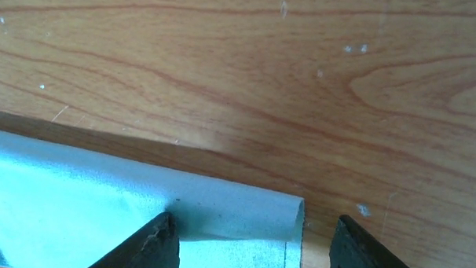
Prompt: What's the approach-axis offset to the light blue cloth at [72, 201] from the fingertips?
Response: 12 mm.

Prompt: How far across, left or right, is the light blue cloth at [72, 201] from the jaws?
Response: Left by 65 mm.

